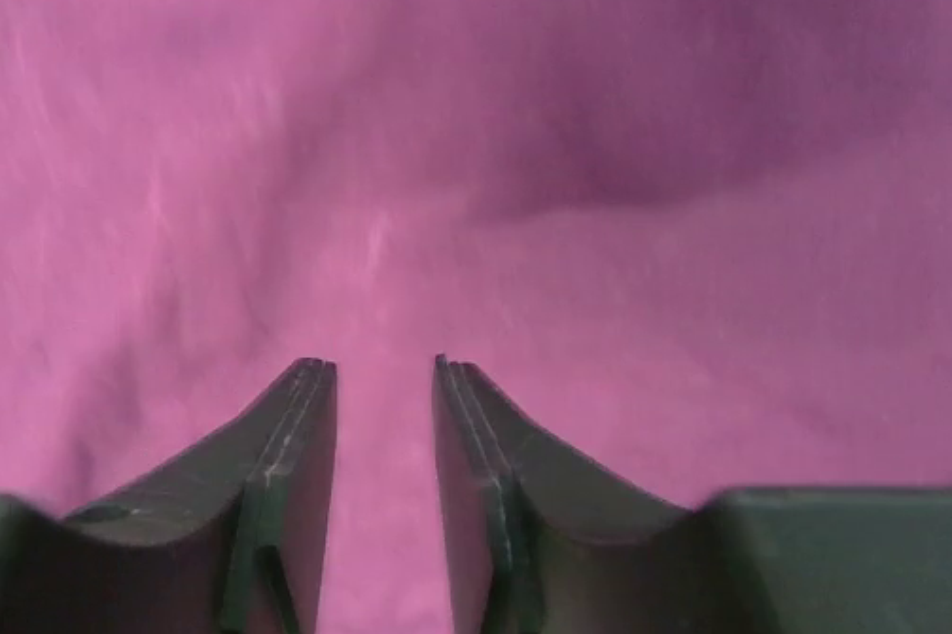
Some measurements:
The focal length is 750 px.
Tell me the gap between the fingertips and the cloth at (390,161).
Approximately 4.8 cm
